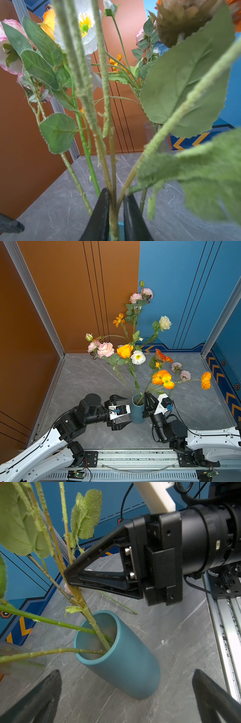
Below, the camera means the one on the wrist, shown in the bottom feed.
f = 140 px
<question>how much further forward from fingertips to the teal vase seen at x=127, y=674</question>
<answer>6.9 cm</answer>
